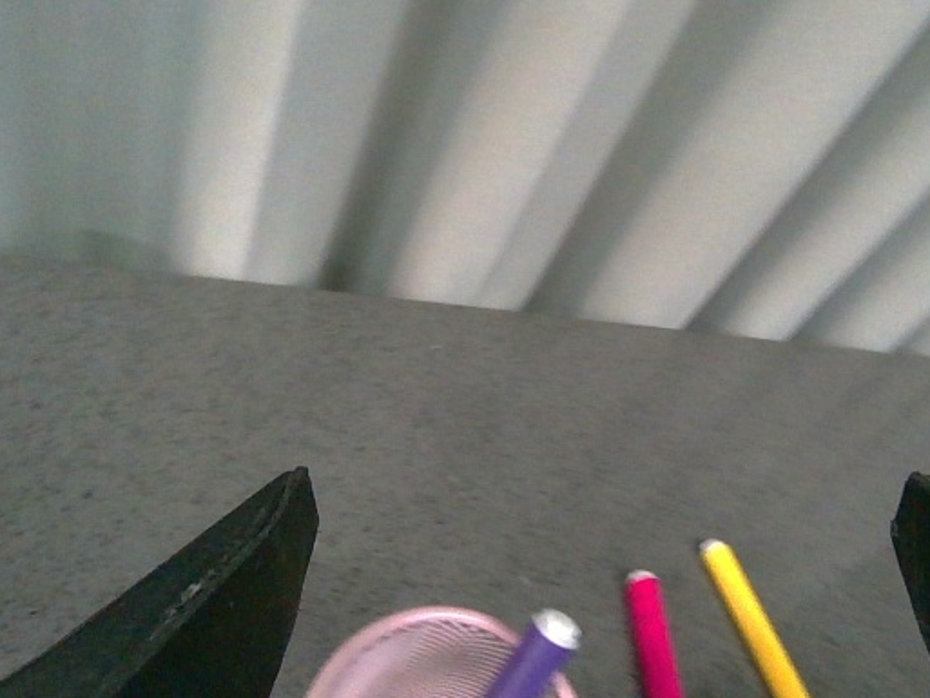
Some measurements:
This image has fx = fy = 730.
How should the jaws travel relative to themselves to get to the pink pen? Tell me briefly.
It needs 5.3 centimeters to the right, 24.8 centimeters down and 20.1 centimeters forward.
